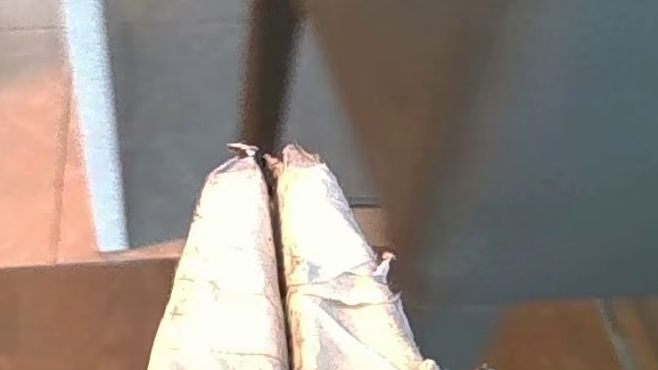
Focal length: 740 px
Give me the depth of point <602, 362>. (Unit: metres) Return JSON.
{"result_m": 0.990}
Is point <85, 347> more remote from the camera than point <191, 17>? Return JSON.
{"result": false}
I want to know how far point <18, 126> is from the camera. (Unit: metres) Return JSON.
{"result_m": 1.131}
